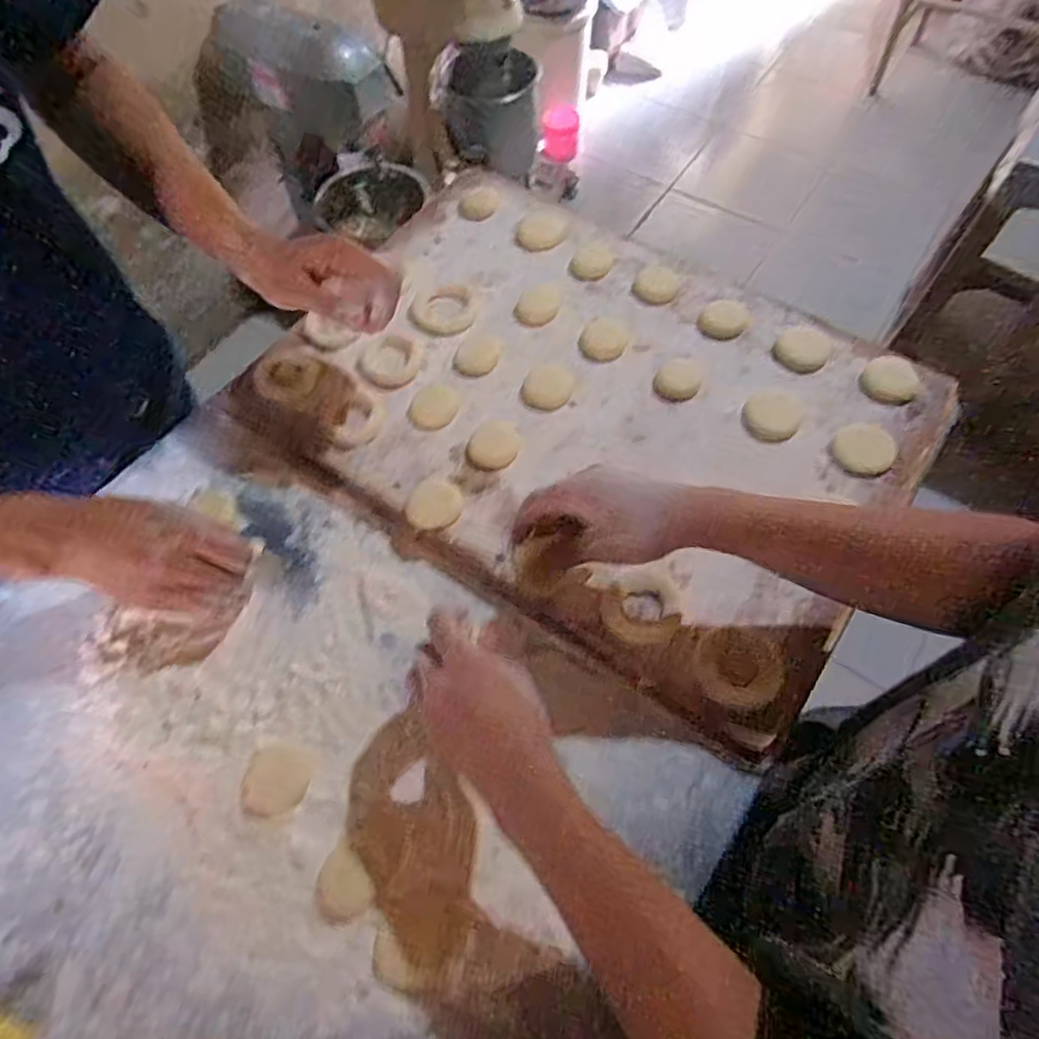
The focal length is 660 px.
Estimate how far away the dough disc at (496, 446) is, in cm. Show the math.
Edges: (465, 446), (521, 446)
Actual span ≈ 5.2 cm
Apparent span = 521 - 465 = 56 px
Depth = focal length × actual span / apparent span = 660 × 5.2 / 56 = 61.3 cm
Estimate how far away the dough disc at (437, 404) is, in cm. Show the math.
Edges: (408, 407), (459, 407)
Actual span ≈ 5.0 cm
Apparent span = 459 - 408 = 51 px
Depth = focal length × actual span / apparent span = 660 × 5.0 / 51 = 64.7 cm
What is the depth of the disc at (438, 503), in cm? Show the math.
Edges: (405, 504), (464, 504)
Actual span ≈ 5.3 cm
Apparent span = 464 - 405 = 59 px
Depth = focal length × actual span / apparent span = 660 × 5.3 / 59 = 59.3 cm
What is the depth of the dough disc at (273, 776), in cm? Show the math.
Edges: (242, 777), (314, 777)
Actual span ≈ 5.5 cm
Apparent span = 314 - 242 = 72 px
Depth = focal length × actual span / apparent span = 660 × 5.5 / 72 = 50.4 cm
